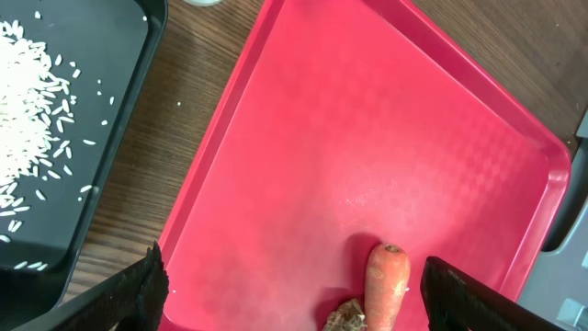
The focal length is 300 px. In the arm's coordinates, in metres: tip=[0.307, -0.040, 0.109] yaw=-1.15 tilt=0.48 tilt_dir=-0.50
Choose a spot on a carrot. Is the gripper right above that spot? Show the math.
Carrot: pixel (389, 262)
Where the gripper would land: (225, 187)
Gap right in the image ~ 0.126 m
Gap up in the image ~ -0.067 m
Image right, in the arm's axes = (cos(yaw), sin(yaw)) = (cos(-1.15), sin(-1.15)) = (0.408, -0.913)
Image up, in the arm's axes = (-sin(yaw), cos(yaw)) = (0.913, 0.408)
Move = gap right * image right + gap up * image up = 0.126 * (0.408, -0.913) + (-0.067) * (0.913, 0.408) = (-0.010, -0.142) m
Target = tip + move = (0.307, -0.040) + (-0.010, -0.142) = (0.297, -0.182) m
Distance to move = sqrt((-0.010)**2 + (-0.142)**2) = 0.142 m
Lined up (within 0.02 m)? 0.142 >= 0.02, so no
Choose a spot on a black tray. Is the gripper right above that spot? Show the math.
Black tray: pixel (108, 40)
Where the gripper would land: (225, 187)
Gap right in the image ~ -0.062 m
Gap up in the image ~ 0.089 m
Image right, in the arm's axes = (cos(yaw), sin(yaw)) = (cos(-1.15), sin(-1.15)) = (0.408, -0.913)
Image up, in the arm's axes = (-sin(yaw), cos(yaw)) = (0.913, 0.408)
Move = gap right * image right + gap up * image up = -0.062 * (0.408, -0.913) + 0.089 * (0.913, 0.408) = (0.056, 0.093) m
Target = tip + move = (0.307, -0.040) + (0.056, 0.093) = (0.363, 0.053) m
Distance to move = sqrt(0.056**2 + 0.093**2) = 0.109 m
Lined up (within 0.02 m)? 0.109 >= 0.02, so no
